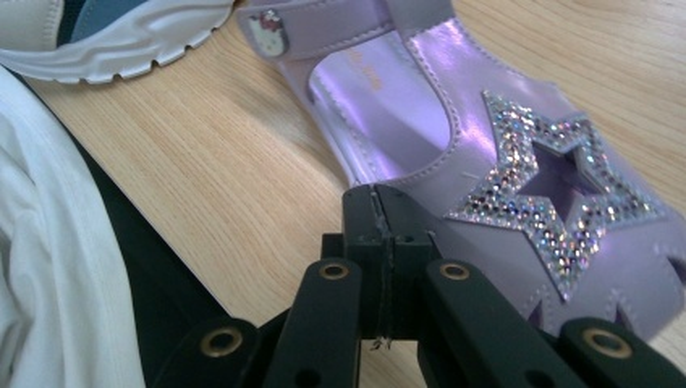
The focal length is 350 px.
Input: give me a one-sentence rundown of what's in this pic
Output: A black gripper is over a shiny purple shoe with a sparkly star on a light wood-grain surface, with part of a white-soled shoe and some white fabric at the left.
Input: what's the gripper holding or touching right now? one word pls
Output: Shoe
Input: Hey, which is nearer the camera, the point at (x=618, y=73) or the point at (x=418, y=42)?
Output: Should be the point at (x=418, y=42).
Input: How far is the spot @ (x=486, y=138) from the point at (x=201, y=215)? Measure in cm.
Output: Somewhere around 11.1 cm.
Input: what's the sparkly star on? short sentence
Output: The star is on the top of the purple shoe.
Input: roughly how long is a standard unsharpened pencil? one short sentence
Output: A standard unsharpened pencil is about 19 cm long.
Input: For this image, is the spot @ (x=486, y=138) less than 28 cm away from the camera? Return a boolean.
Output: True
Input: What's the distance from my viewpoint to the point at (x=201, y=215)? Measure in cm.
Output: 14.4 cm from the camera.
